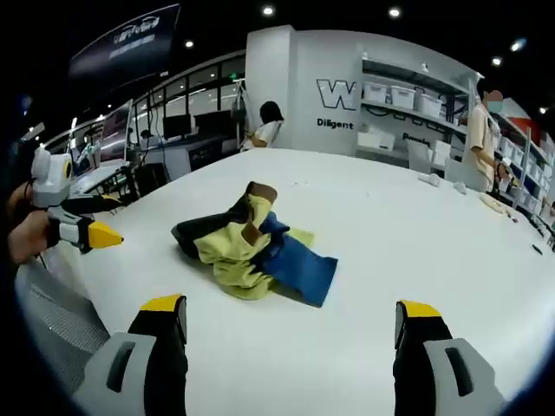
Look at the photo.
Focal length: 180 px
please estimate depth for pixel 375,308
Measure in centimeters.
19.9 cm.
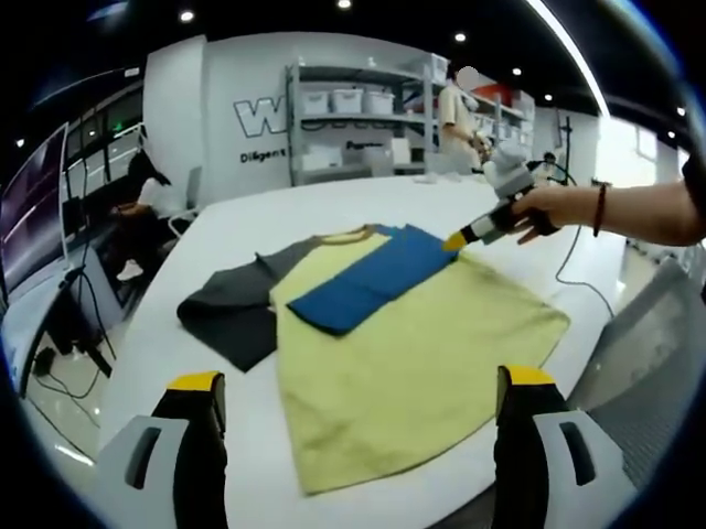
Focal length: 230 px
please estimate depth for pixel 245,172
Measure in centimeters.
229.0 cm.
